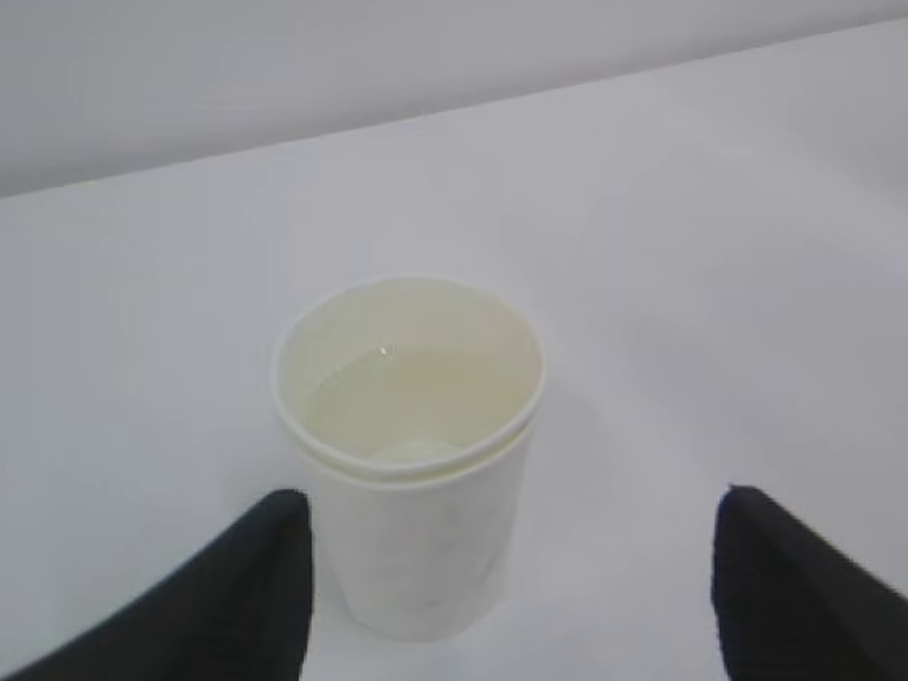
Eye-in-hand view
**Estimate how far the liquid at (400, 405) sits to the left or right of the gripper tips. Use cm. Roughly is fine.**
Left 3 cm

**Depth of the liquid at (400, 405) from the viewer (cm)? Roughly is fine.**
Around 24 cm

